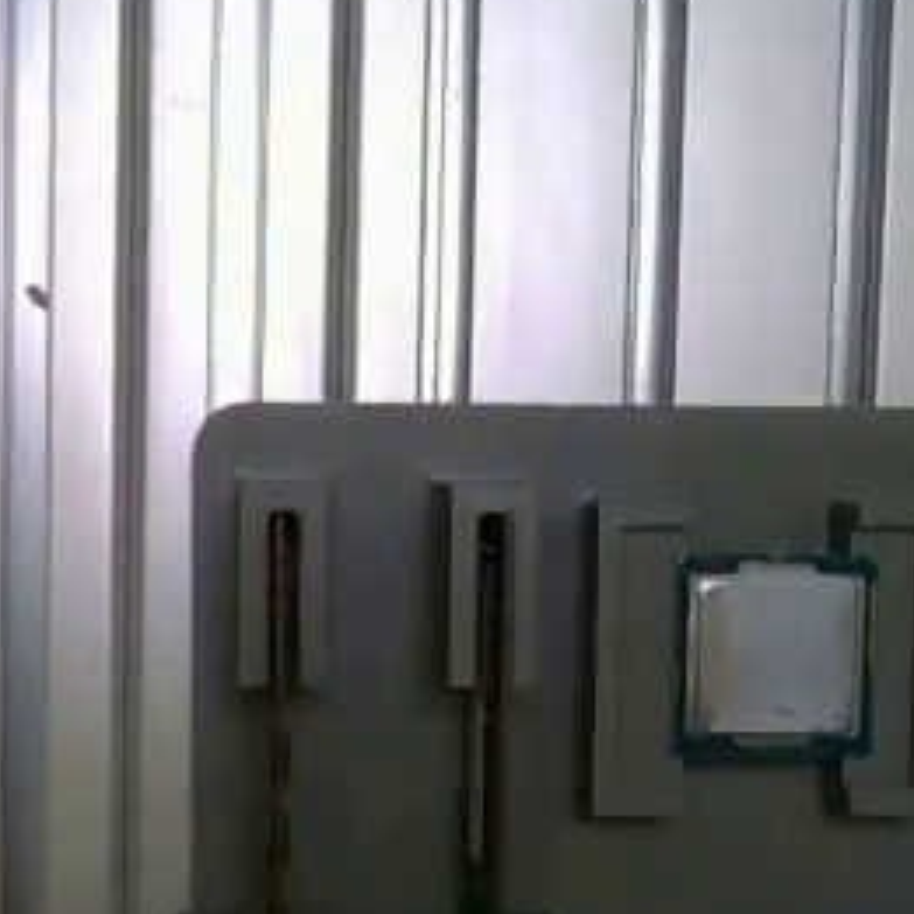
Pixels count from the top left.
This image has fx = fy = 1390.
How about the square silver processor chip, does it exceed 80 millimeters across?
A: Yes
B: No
B: No
